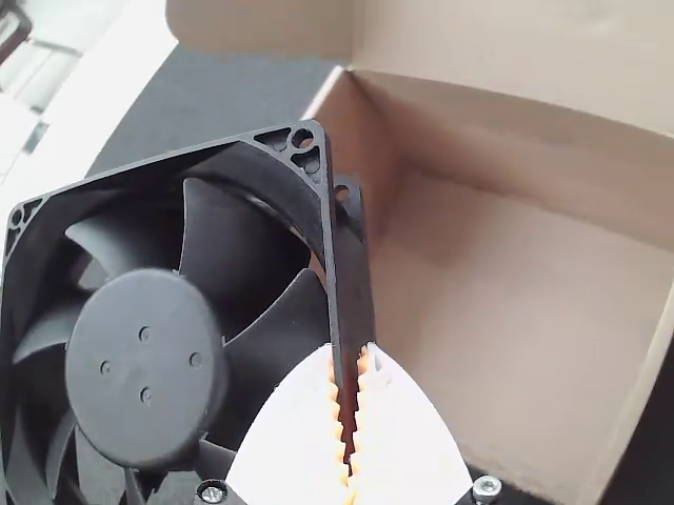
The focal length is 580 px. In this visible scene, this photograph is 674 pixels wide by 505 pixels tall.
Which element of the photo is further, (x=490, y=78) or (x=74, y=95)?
(x=74, y=95)

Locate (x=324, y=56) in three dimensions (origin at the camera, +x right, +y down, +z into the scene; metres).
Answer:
(-0.009, -0.092, 0.241)

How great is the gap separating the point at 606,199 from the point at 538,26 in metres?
0.088

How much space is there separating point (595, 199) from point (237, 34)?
0.173 meters

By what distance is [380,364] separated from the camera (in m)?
0.141

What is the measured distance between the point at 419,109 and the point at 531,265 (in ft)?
0.304

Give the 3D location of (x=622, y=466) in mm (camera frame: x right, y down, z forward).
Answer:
(120, 87, 209)

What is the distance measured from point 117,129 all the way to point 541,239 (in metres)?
0.409

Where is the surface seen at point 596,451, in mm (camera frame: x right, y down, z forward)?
(110, 82, 219)

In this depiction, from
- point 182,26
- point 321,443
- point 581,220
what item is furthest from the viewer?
point 581,220

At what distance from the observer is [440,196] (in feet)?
1.026

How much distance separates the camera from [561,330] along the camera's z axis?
25.2 centimetres

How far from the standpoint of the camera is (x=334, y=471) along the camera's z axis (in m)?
0.105

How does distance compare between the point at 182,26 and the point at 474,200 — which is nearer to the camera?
the point at 182,26

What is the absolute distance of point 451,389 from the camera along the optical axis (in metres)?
0.264

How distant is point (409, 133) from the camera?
0.929ft

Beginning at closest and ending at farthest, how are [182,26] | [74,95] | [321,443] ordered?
[321,443] < [182,26] < [74,95]

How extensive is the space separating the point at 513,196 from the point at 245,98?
9.33 inches

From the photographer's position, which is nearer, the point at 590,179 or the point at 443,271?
the point at 590,179

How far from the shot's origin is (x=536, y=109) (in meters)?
0.207

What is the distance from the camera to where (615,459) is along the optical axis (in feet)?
0.484

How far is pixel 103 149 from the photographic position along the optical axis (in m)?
0.504

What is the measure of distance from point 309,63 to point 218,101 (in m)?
0.084
